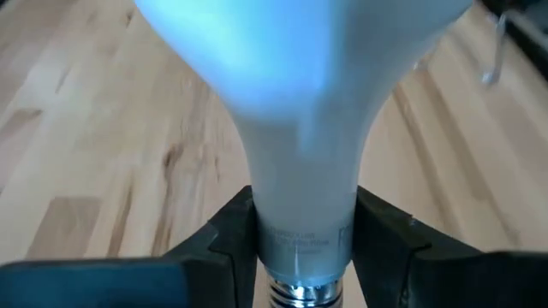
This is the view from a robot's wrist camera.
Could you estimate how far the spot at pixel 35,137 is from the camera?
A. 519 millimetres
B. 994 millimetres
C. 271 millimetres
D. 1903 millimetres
C. 271 millimetres
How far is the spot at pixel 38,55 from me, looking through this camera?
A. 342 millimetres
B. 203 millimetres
A. 342 millimetres
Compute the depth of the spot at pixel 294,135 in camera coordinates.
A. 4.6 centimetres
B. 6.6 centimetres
B. 6.6 centimetres
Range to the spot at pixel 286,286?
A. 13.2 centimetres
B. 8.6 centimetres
B. 8.6 centimetres
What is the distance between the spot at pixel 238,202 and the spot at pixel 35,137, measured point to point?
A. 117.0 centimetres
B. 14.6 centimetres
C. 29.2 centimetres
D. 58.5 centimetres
C. 29.2 centimetres
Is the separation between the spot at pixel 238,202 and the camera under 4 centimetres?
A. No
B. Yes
A. No
